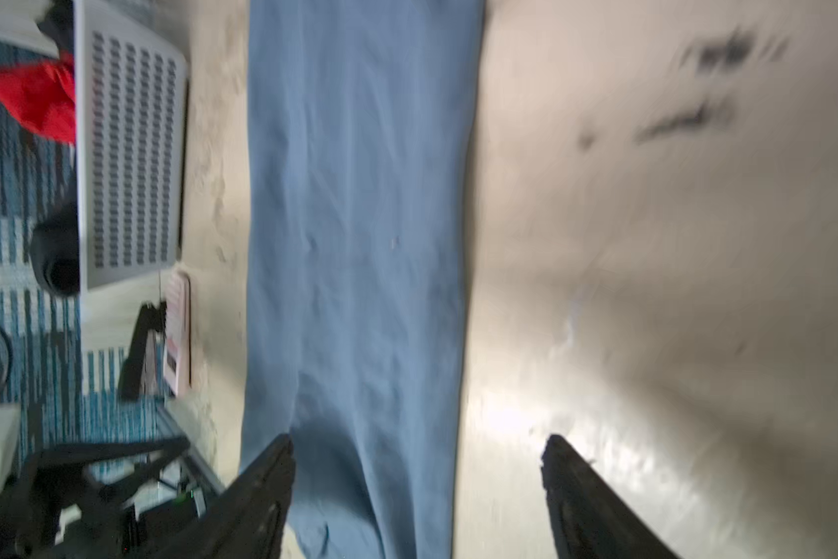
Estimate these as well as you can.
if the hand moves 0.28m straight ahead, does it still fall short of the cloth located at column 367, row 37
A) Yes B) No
B)
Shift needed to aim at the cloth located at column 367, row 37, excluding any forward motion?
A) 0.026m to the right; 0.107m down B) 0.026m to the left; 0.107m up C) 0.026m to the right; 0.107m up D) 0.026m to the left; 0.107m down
B)
